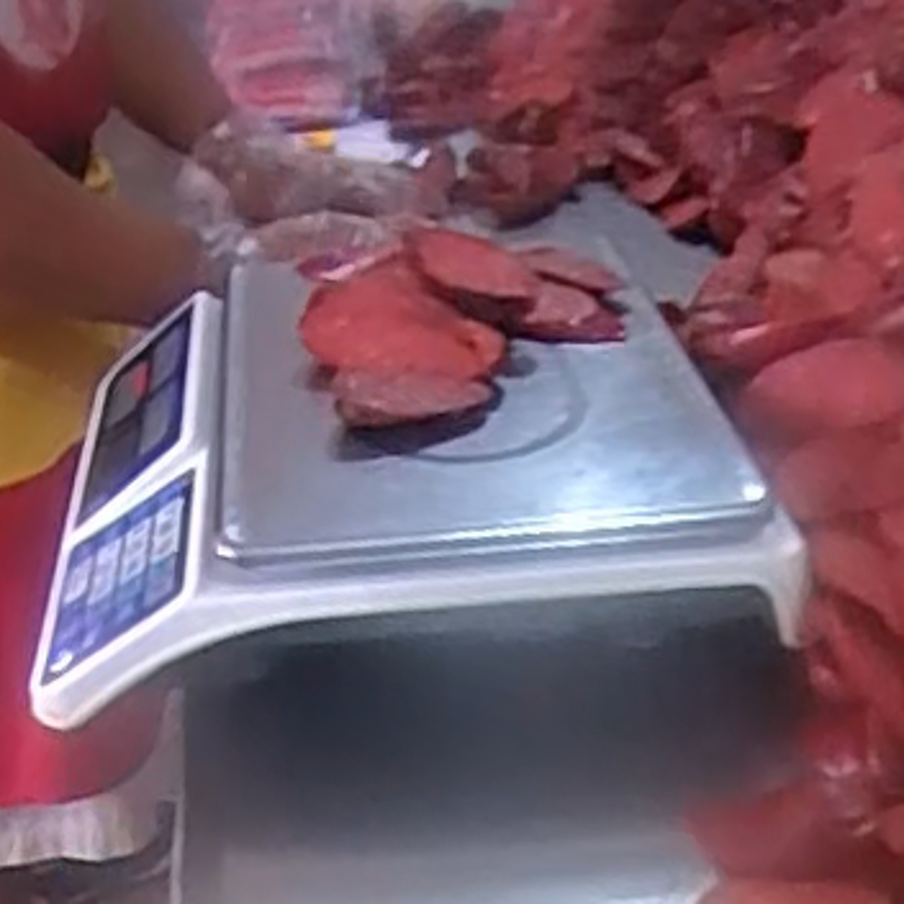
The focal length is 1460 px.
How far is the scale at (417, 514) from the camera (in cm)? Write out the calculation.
Edge pixels: (31, 670), (809, 572)
True span ≈ 39.5 cm
Apparent span = √((809 − 31)² + (670 − 572)²) = 784 px
Distance = focal length × true span ÷ apparent span = 1460 × 39.5 ÷ 784 = 73.6 cm
